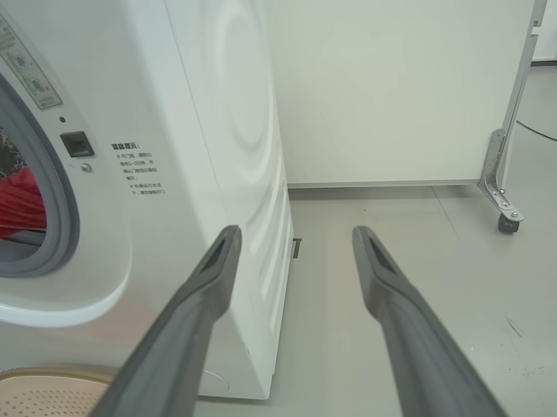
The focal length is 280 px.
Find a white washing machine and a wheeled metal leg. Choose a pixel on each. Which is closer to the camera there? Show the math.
White washing machine: pixel (121, 84), depth ≈ 19.1 cm
Wheeled metal leg: pixel (510, 218), depth ≈ 72.8 cm
Comparison: 19.1 < 72.8
Closer: white washing machine
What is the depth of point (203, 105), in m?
0.264
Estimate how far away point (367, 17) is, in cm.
65.2
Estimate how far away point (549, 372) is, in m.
0.476
